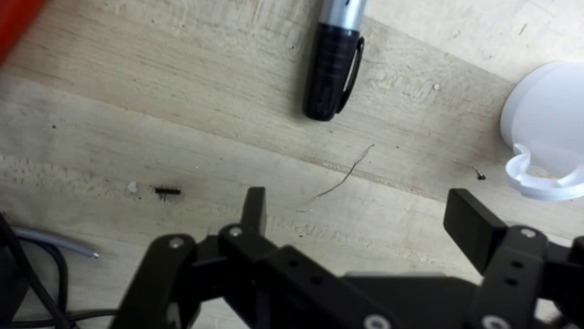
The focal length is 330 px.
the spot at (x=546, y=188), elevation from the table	2.5 inches
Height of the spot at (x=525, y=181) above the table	2.1 inches
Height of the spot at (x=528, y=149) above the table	1.4 inches
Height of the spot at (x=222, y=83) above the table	0.0 inches
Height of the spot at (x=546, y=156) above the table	2.0 inches
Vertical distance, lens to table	7.6 inches
